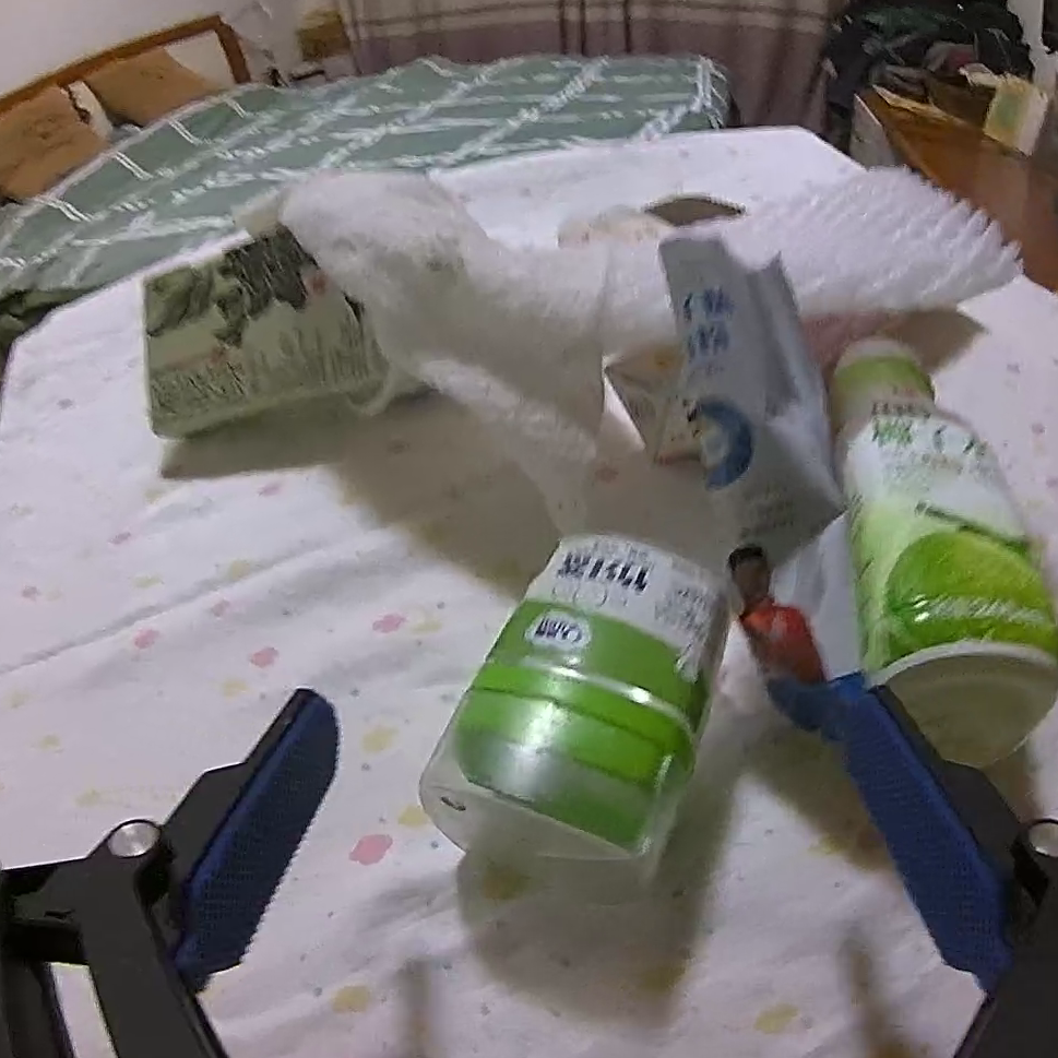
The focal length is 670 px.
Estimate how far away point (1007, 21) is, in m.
1.47
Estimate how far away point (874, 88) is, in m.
1.70
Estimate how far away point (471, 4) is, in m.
2.41
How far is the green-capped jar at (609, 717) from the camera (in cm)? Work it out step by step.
True size: about 4.6 cm
Opposite edges: (480, 666), (697, 752)
Apparent size = sqrt((697 - 480)^2 + (752 - 666)^2) = 233 px
Distance = focal length * true size / apparent size = 670 * 4.6 / 233 = 13.2 cm
